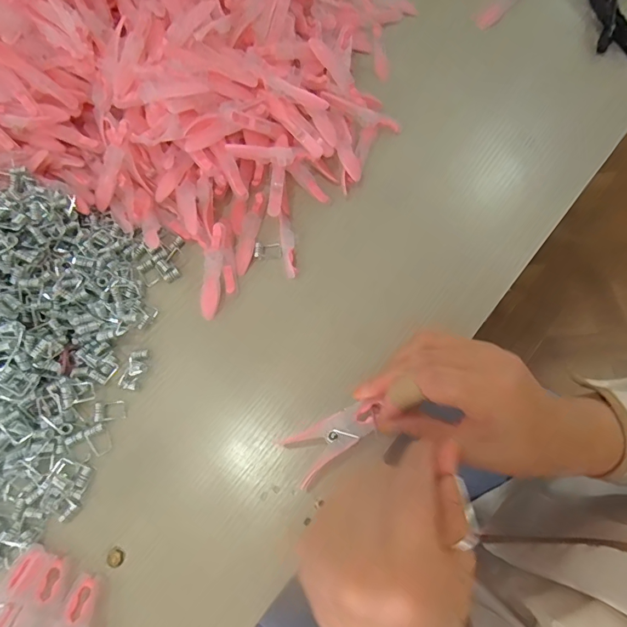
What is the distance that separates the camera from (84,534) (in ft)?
0.915

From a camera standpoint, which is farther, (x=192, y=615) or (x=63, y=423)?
(x=63, y=423)

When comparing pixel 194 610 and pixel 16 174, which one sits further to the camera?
pixel 16 174

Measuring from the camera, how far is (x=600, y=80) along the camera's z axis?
1.372ft

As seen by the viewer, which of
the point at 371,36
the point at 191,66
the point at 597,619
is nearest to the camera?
the point at 597,619

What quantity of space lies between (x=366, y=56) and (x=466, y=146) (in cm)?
21.2

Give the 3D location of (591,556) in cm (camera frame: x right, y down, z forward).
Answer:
(15.7, 13.7, 23.5)

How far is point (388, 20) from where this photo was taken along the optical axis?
45.3 centimetres

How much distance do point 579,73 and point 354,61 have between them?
233 mm

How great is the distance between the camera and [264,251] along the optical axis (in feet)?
1.151

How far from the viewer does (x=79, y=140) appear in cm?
38.3

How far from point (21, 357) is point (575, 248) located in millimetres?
1194

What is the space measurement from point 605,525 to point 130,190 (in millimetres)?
432

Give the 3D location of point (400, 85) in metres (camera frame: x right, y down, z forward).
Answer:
(0.119, -0.310, 0.565)

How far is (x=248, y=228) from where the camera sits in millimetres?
356

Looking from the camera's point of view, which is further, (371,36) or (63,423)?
(371,36)

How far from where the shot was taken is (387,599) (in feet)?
0.548

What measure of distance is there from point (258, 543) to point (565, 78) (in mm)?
530

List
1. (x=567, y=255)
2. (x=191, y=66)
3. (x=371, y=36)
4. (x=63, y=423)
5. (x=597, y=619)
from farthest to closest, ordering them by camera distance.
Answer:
(x=567, y=255)
(x=371, y=36)
(x=191, y=66)
(x=63, y=423)
(x=597, y=619)

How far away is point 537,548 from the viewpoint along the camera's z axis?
10.70 inches

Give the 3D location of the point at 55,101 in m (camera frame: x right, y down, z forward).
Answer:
(-0.234, -0.192, 0.376)

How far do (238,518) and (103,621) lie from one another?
0.316ft

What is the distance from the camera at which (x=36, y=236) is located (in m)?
0.333
